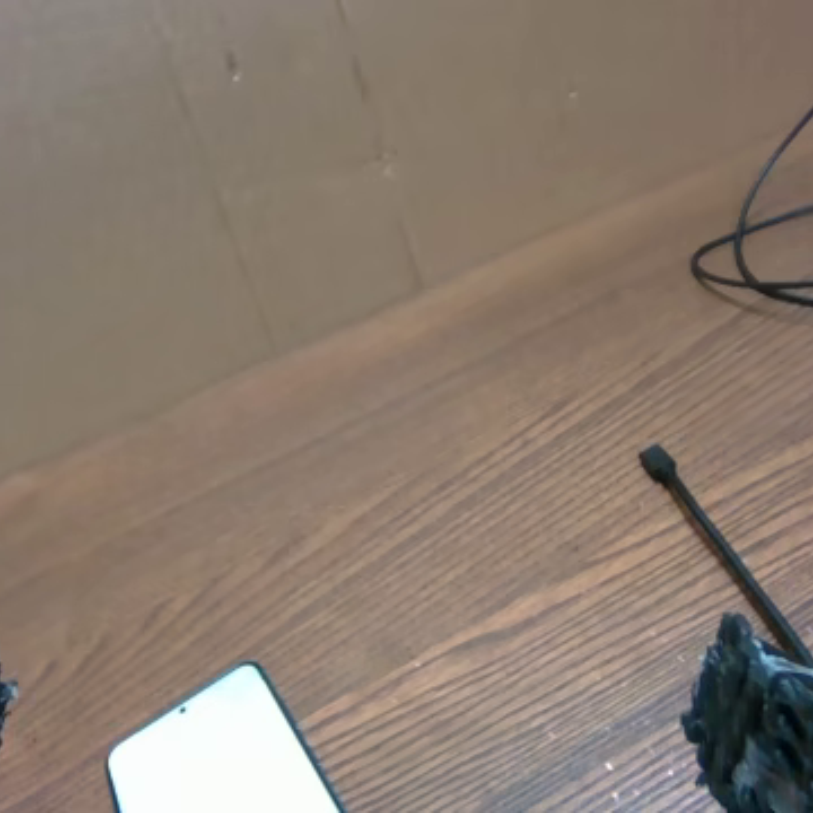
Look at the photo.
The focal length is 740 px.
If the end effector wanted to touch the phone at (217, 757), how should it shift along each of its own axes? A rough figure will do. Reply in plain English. The TCP reaches the phone at (217, 757) after a tool-frame translation of 6 cm to the left, 18 cm down and 13 cm forward.
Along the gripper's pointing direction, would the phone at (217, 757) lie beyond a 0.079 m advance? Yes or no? yes
